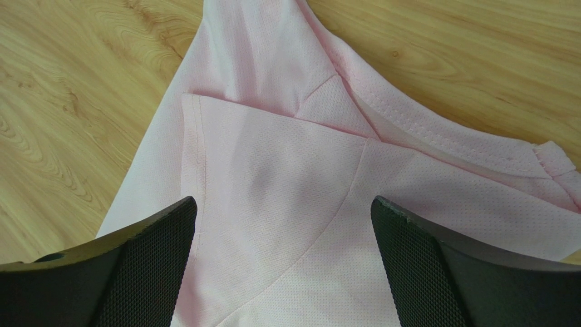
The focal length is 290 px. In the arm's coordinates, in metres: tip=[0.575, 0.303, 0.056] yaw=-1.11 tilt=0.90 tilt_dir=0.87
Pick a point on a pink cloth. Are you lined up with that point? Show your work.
Pink cloth: pixel (287, 136)
Going straight down, the gripper lands at: (304, 189)
Offset right in the image ≈ -0.011 m
Offset up in the image ≈ 0.030 m
Image right, in the arm's axes = (cos(yaw), sin(yaw)) = (cos(-1.11), sin(-1.11)) = (0.445, -0.896)
Image up, in the arm's axes = (-sin(yaw), cos(yaw)) = (0.896, 0.445)
Move = offset right × image right + offset up × image up = -0.011 × (0.445, -0.896) + 0.030 × (0.896, 0.445) = (0.022, 0.023) m
Target = tip + move = (0.575, 0.303) + (0.022, 0.023) = (0.597, 0.326) m
Distance to move = √(0.022² + 0.023²) = 0.032 m
Lined up (within 0.02 m)? 0.032 ≥ 0.02, so no
